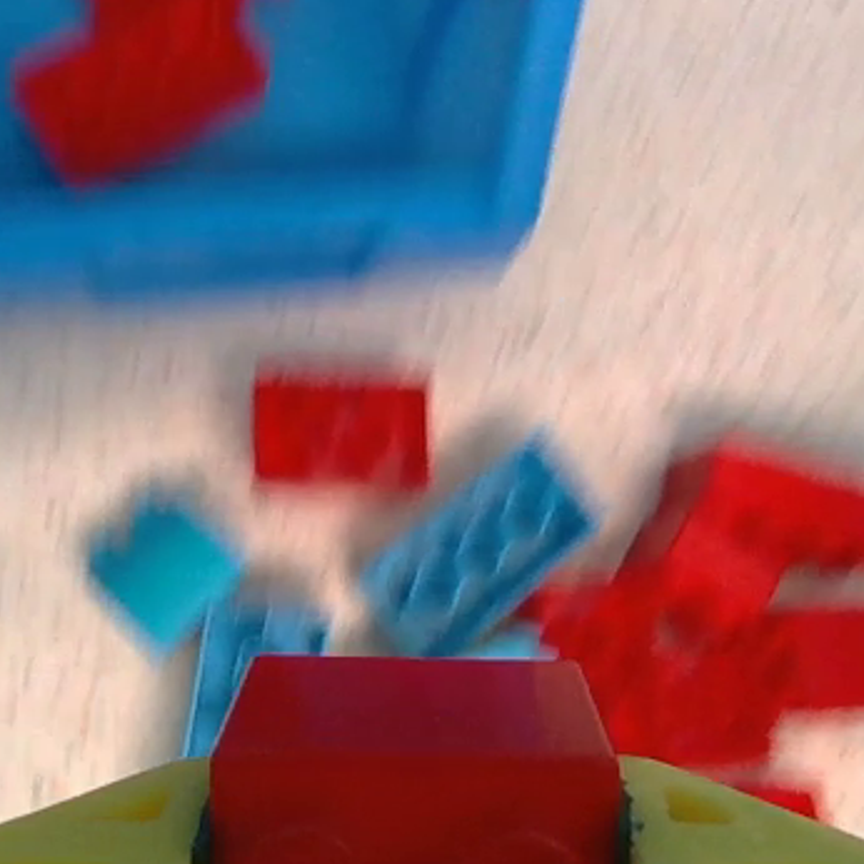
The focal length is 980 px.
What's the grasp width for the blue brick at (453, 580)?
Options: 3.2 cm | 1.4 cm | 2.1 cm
3.2 cm
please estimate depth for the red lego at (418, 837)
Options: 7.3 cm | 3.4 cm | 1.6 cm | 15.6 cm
7.3 cm
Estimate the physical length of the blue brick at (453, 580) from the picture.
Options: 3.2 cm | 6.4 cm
6.4 cm
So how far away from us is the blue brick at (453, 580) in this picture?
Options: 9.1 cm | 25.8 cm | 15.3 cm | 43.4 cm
25.8 cm
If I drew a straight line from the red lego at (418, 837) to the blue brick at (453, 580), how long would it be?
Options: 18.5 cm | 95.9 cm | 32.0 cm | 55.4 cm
18.5 cm
